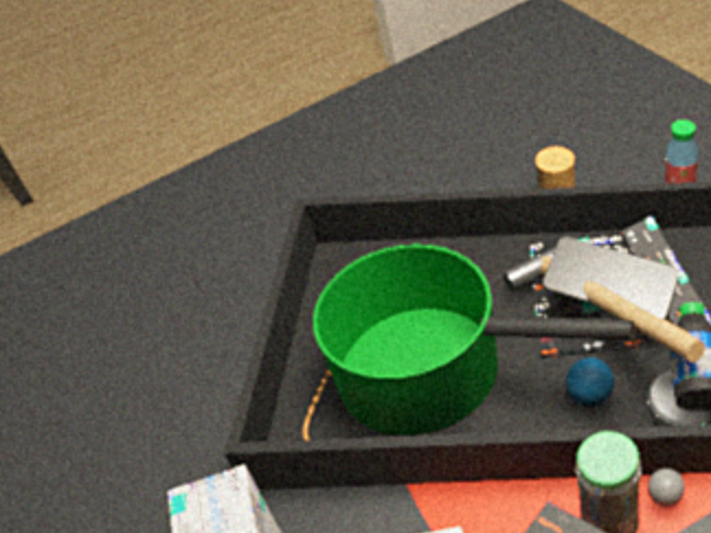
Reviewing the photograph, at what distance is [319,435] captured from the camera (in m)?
1.133

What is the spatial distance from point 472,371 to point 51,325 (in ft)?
1.954

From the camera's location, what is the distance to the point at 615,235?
4.074 ft

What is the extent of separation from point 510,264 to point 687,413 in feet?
1.147

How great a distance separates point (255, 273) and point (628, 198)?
51.6 centimetres

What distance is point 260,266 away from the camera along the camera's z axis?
4.461 feet

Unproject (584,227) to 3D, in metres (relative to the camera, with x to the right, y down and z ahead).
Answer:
(0.312, -0.054, 1.265)

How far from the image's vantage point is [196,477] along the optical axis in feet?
3.726

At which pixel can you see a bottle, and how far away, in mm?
(681, 154), 1207 mm

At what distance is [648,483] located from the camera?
3.158 ft

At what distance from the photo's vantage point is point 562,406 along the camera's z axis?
1.081 m

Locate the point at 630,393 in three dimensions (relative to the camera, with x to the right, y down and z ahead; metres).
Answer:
(0.320, 0.151, 1.072)

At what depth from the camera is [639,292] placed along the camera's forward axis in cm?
108.8

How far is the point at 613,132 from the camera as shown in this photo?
1414 millimetres
